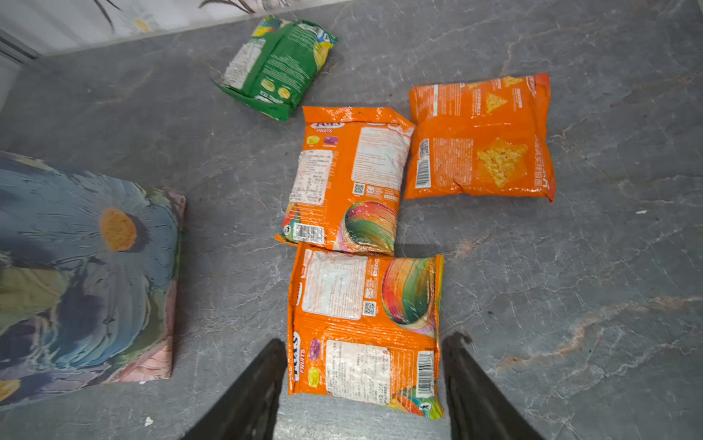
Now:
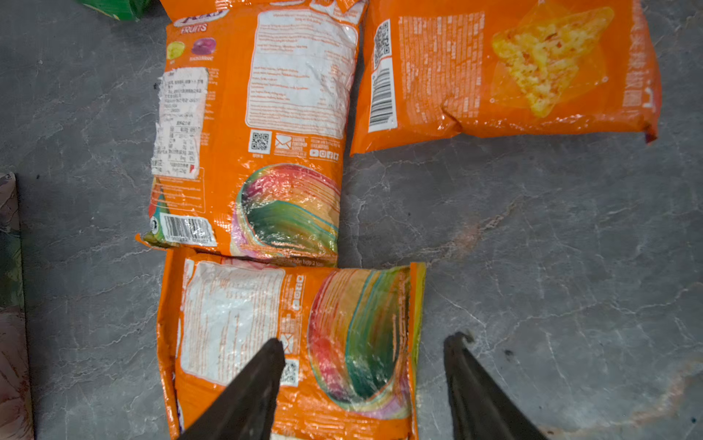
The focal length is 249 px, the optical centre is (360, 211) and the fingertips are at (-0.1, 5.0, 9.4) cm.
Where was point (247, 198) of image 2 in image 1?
[348, 217]
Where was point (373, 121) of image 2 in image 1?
[418, 183]
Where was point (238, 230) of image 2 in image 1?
[340, 234]
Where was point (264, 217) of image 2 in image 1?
[356, 228]
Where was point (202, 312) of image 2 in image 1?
[319, 277]
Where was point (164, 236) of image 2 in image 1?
[293, 236]
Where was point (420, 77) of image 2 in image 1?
[442, 164]
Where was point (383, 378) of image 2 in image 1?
[422, 312]
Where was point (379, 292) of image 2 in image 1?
[420, 269]
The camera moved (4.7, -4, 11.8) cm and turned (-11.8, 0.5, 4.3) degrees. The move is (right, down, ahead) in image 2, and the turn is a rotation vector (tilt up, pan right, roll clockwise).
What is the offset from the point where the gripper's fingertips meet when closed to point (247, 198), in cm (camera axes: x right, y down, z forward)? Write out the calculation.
Match in image 1: (348, 217)
Lens distortion: small
Corrected for the turn = (348, 217) rotated by (11.8, -0.5, -4.3) degrees = (344, 166)
Shift in x = 344 - 247 = 97 px
Pixels from centre = 344 - 360 = -16 px
Depth = (focal length * move right - pixels from centre * move ahead) / shift = (249 * 4.7 - (-16) * 11.8) / 97 = (1170.3 - (-188.8)) / 97 = 1359.1 / 97 = 14.0 cm
Right of the camera = (x - centre x) * depth / focal length = (247 - 360) * 14.0 / 249 = -6.4 cm
Down from the camera = (y - centre y) * depth / focal length = (198 - 211) * 14.0 / 249 = -0.7 cm
Offset = (right, down, depth) - fingertips = (-6.4, -0.7, 14.0) - (-0.1, 5.0, 9.4) = (-6.3, -5.7, 4.6) cm
Is that point where the fingertips would close? no
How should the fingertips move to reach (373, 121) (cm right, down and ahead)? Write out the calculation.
Match in image 1: (418, 183)
Lens distortion: small
Corrected for the turn = (418, 183) rotated by (11.8, -0.5, -4.3) degrees = (414, 125)
Shift in x = 414 - 373 = 41 px
Pixels from centre = 414 - 360 = 54 px
Depth = (focal length * move right - pixels from centre * move ahead) / shift = (249 * 4.7 - 54 * 11.8) / 41 = (1170.3 - 637.2) / 41 = 533.1 / 41 = 13.0 cm
Right of the camera ≈ 0.7 cm
Down from the camera ≈ -4.4 cm
Offset = (right, down, depth) - fingertips = (0.7, -4.4, 13.0) - (-0.1, 5.0, 9.4) = (0.8, -9.4, 3.6) cm
Is that point where the fingertips would close? no
